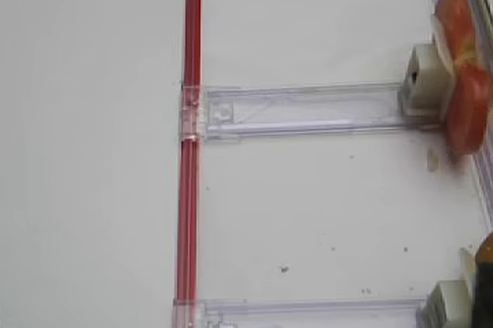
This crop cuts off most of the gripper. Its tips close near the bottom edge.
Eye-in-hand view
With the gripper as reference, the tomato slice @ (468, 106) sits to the right.
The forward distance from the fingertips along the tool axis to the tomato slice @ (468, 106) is 9 inches.
